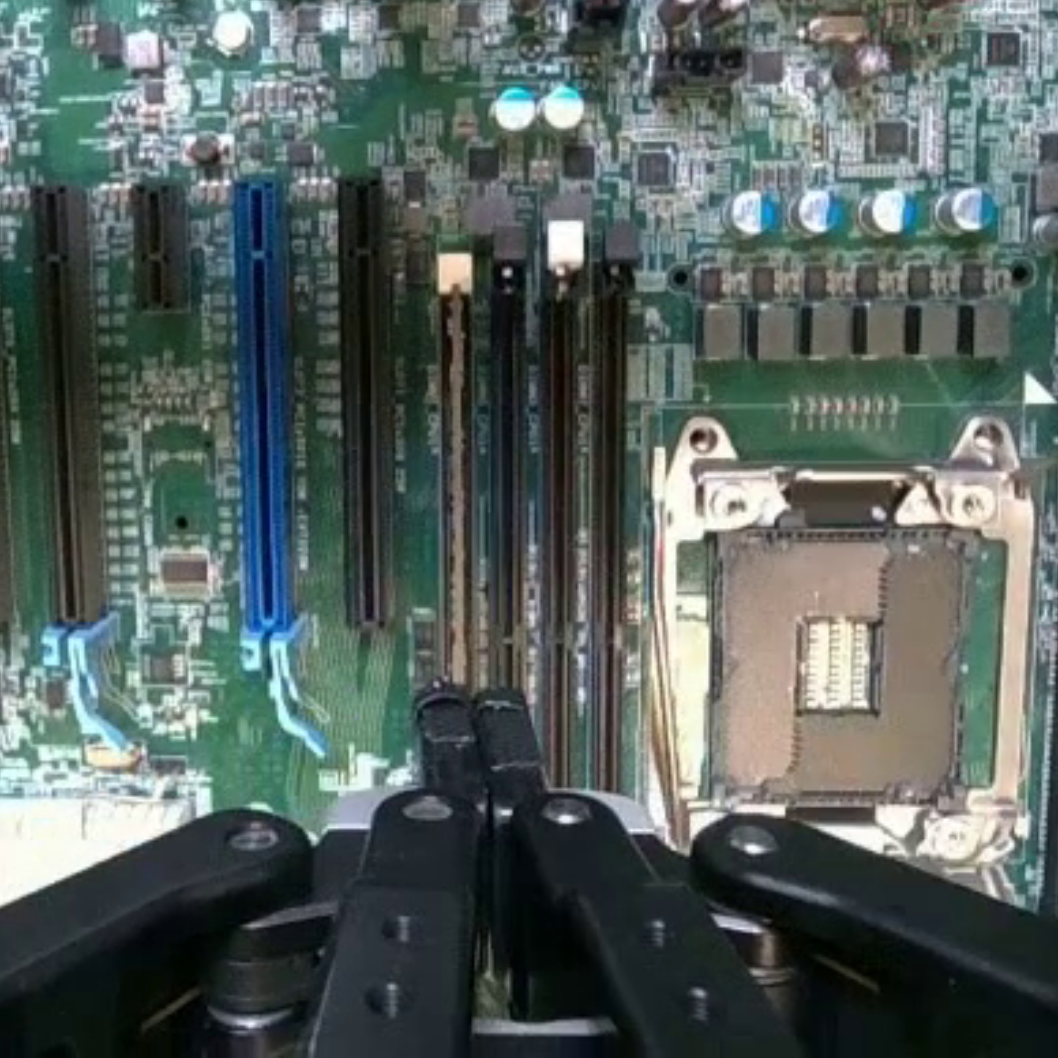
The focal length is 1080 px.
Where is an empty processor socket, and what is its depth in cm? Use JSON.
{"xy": [838, 633], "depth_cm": 21.8}
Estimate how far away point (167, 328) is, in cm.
22.1
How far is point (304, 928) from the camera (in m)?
0.098
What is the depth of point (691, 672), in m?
0.220
